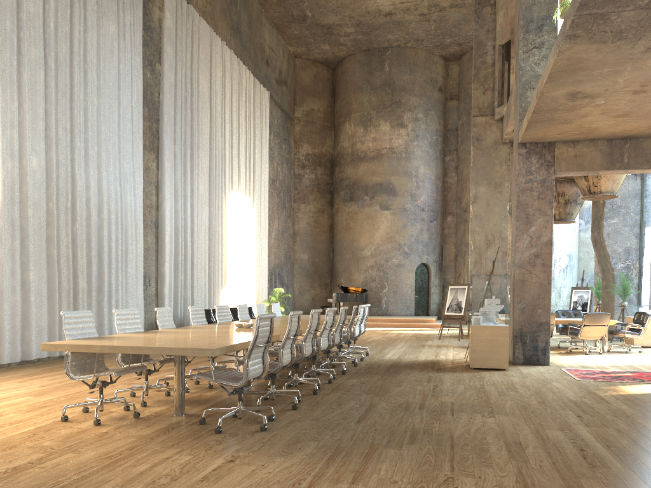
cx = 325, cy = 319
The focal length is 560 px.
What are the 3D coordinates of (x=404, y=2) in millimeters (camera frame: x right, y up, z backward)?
(2778, 11208, -19765)

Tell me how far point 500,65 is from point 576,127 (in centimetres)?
858

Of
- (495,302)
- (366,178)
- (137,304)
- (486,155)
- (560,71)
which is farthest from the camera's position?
(495,302)

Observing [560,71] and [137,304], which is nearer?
[560,71]

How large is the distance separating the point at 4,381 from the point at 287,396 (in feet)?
13.9

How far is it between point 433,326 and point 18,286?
49.1 feet

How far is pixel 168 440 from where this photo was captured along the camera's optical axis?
4538mm

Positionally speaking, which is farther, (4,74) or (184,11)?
(184,11)

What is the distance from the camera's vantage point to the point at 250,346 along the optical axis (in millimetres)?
4791

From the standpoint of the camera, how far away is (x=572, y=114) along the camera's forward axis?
814cm

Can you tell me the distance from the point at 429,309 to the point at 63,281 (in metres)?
17.1

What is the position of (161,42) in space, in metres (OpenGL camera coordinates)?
(-3.94, 6.65, -13.39)

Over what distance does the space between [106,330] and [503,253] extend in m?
11.1

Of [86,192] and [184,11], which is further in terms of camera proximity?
[184,11]

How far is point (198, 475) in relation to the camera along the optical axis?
367 cm

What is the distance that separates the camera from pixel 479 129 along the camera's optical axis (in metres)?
16.4

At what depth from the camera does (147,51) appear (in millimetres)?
12826

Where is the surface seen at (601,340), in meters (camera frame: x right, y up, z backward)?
(7.61, -0.59, -15.42)

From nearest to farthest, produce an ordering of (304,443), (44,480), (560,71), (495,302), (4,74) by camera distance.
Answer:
(44,480) → (304,443) → (560,71) → (4,74) → (495,302)

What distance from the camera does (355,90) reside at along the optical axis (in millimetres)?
23970

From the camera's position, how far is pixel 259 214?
19.8 metres

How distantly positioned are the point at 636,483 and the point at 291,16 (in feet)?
70.2

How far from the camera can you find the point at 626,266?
50.0 feet
